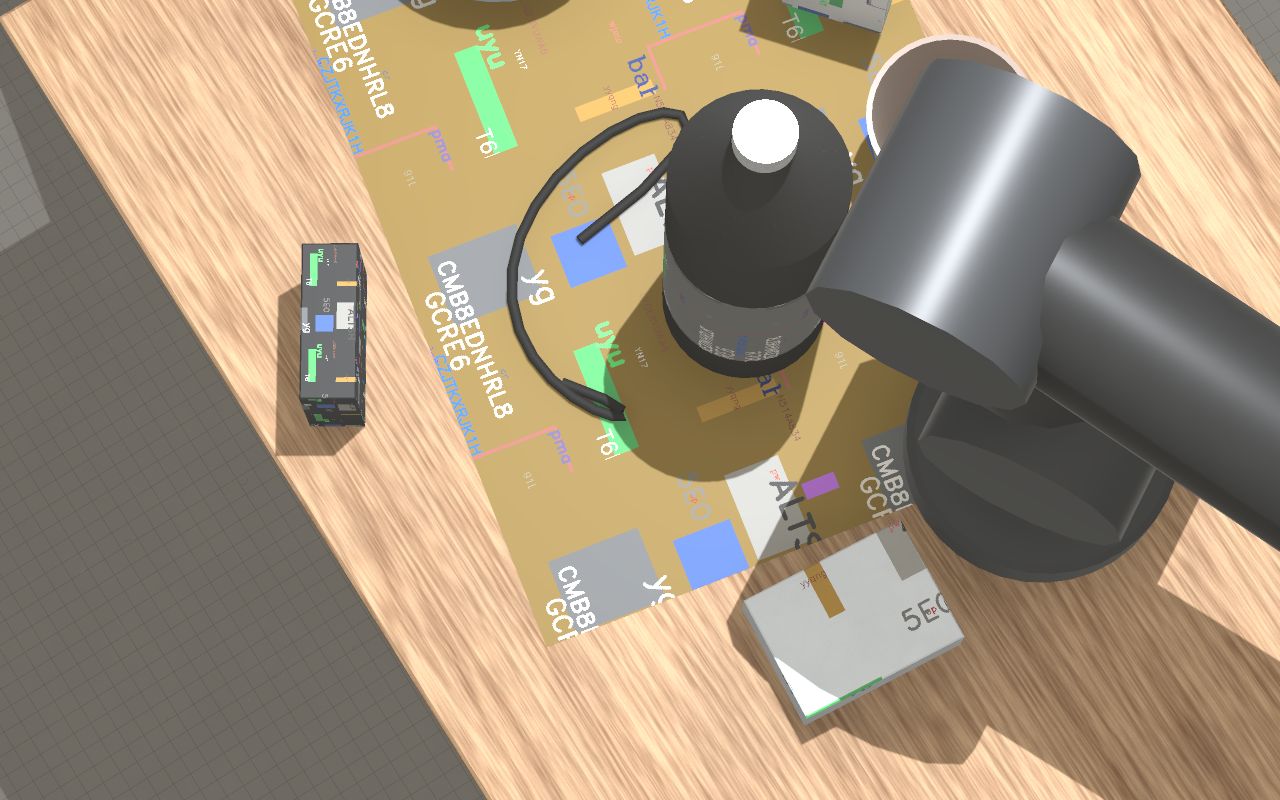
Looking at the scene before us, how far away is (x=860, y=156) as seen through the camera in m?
2.019

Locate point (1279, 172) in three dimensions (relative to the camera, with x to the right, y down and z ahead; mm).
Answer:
(342, -122, 2018)

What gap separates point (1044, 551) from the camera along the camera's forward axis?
193.7cm

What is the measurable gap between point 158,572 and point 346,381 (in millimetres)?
876

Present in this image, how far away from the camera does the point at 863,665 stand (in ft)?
6.334

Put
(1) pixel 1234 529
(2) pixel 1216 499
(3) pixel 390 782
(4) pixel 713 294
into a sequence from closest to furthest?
(2) pixel 1216 499
(4) pixel 713 294
(1) pixel 1234 529
(3) pixel 390 782

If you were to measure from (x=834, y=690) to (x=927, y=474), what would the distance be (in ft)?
0.400

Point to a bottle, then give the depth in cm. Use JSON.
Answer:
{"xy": [750, 229], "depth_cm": 174.5}

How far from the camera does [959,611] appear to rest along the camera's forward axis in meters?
1.966

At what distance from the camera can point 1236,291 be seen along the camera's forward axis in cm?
200.4

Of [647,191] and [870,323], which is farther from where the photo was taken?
[647,191]

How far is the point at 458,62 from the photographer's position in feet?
6.657

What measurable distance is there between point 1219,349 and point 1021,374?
8.6 cm

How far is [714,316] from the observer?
6.154 feet

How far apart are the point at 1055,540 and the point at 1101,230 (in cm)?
32.8

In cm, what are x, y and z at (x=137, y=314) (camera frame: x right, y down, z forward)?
(-37.4, -6.4, 280.3)

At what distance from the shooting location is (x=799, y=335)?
6.342 feet

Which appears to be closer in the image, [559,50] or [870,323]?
[870,323]
